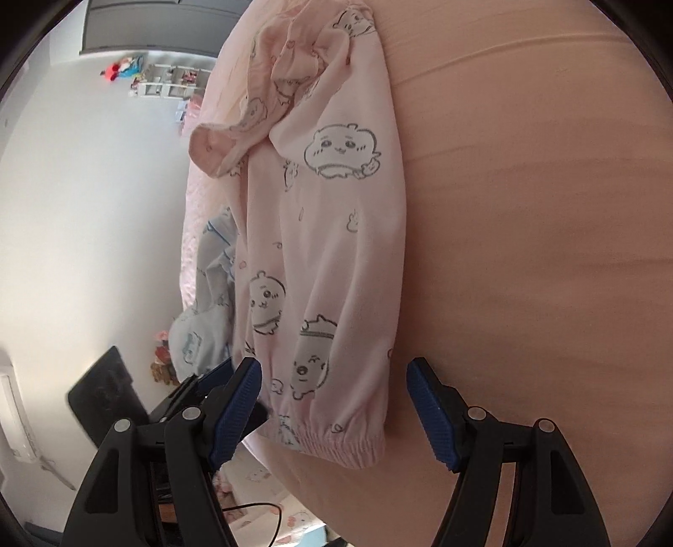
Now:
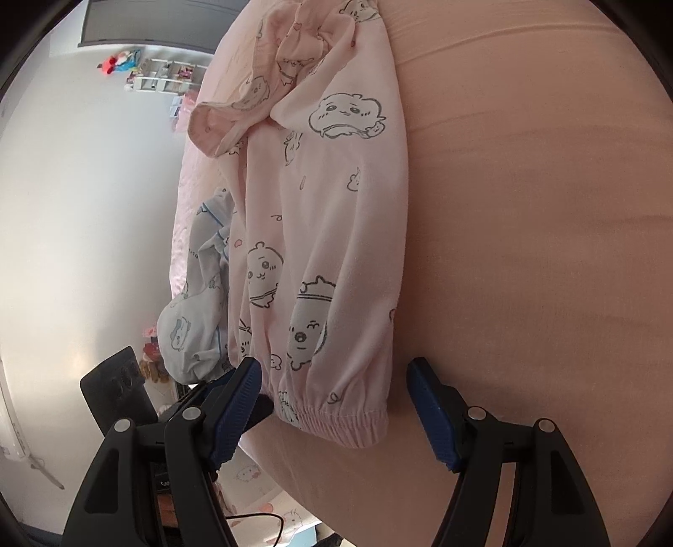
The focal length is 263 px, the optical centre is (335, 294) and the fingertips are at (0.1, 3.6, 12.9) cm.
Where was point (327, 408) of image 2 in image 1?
[330, 436]
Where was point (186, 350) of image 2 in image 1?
[199, 365]
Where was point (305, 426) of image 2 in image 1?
[306, 449]
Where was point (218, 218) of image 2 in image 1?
[224, 236]
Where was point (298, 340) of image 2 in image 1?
[300, 373]
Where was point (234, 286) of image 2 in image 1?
[240, 308]
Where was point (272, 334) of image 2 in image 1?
[276, 359]
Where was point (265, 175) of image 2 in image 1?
[266, 200]
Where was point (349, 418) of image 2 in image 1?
[352, 444]
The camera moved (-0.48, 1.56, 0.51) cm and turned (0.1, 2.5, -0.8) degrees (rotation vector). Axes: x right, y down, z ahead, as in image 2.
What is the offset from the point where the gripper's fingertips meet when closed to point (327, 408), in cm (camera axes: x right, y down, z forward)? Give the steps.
In image 1: (330, 436)
Lens distortion: too large to triangulate
Estimated depth ~ 11.7 cm
Right of the camera ~ -0.4 cm
Down from the camera ~ 5.4 cm
Offset = (right, down, depth) - fingertips = (-0.4, 5.4, 11.7) - (0.1, 3.6, 12.9) = (-0.5, 1.8, -1.2) cm
Between the fingers? maybe
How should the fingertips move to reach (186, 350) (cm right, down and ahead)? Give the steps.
In image 1: (199, 365)
Lens distortion: too large to triangulate
Estimated depth ~ 22.9 cm
Right of the camera ~ -14.9 cm
Down from the camera ~ 5.6 cm
Offset = (right, down, depth) - fingertips = (-14.9, 5.6, 22.9) - (0.1, 3.6, 12.9) = (-15.0, 2.0, 10.0) cm
Between the fingers? no
